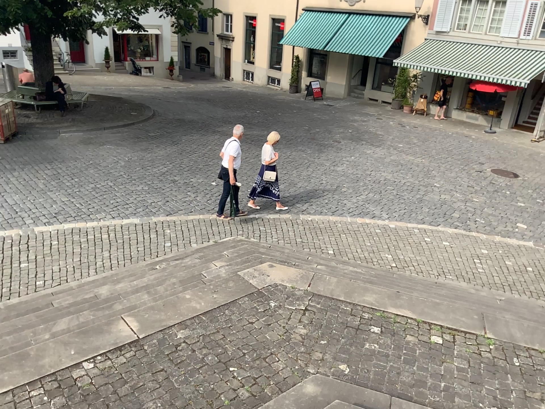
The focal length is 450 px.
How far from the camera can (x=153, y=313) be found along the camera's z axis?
12.7 feet

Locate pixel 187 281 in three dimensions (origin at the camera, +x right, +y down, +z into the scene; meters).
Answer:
(-0.80, 0.76, 4.50)

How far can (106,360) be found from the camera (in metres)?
3.29

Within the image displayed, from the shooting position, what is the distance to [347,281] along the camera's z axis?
448 centimetres

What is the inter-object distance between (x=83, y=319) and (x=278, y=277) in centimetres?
181

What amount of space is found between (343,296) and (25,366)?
8.63 feet

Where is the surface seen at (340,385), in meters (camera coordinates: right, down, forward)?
(0.48, 1.19, 2.99)

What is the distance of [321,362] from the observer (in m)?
3.36

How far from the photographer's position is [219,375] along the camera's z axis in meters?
3.17

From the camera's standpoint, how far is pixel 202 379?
3.12 m

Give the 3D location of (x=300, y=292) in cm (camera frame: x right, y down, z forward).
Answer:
(30, 82, 424)

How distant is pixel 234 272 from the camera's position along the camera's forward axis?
458 centimetres

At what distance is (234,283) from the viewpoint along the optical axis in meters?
4.37

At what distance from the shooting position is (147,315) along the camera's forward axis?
3822 mm
